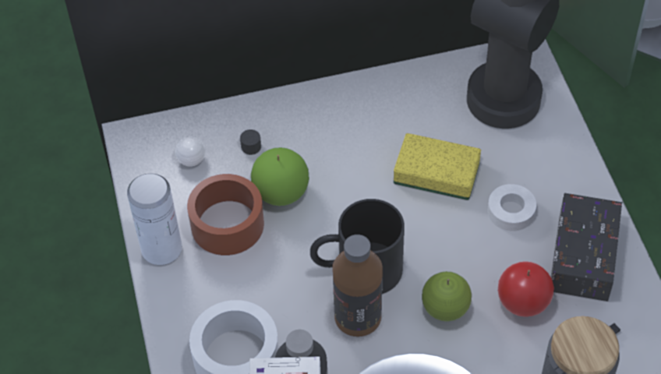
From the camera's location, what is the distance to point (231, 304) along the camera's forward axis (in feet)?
5.254

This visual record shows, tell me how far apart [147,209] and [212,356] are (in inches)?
7.77

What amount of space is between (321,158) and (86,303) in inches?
42.51

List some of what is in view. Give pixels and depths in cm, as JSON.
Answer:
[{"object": "cap", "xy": [250, 142], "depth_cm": 178.2}]

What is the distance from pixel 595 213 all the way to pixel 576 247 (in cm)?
6.0

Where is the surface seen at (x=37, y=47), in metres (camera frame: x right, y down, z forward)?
(-0.695, -0.330, 3.133)

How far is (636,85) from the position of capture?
302.4 cm

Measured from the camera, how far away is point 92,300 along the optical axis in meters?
2.715

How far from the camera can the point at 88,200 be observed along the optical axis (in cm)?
286.5

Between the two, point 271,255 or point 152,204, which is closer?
point 152,204

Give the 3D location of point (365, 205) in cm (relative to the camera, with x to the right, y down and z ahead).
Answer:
(4.4, 2.3, 163.5)

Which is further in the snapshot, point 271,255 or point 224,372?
point 271,255

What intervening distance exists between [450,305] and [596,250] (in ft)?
0.658

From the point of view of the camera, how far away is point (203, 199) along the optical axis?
5.650 feet

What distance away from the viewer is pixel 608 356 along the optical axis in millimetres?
1449

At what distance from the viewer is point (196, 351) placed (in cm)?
156.4

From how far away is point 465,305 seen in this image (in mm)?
1604
